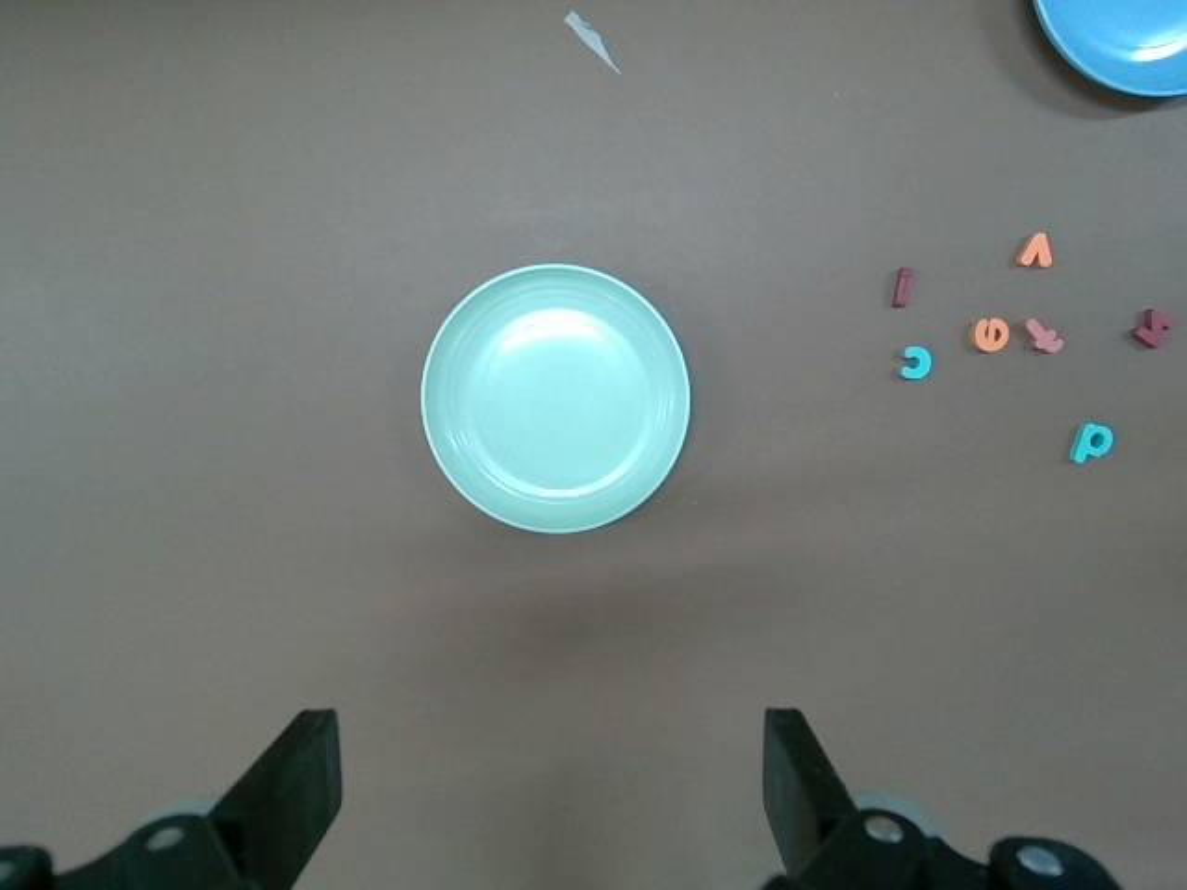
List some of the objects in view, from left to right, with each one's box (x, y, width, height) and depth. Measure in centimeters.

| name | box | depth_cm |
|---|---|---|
| mint green plate | [421, 265, 269, 269] | 54.8 |
| blue letter | [900, 345, 33, 35] | 54.2 |
| orange letter | [972, 317, 37, 35] | 53.8 |
| orange letter | [1018, 232, 35, 37] | 52.8 |
| blue letter | [1070, 423, 43, 41] | 55.4 |

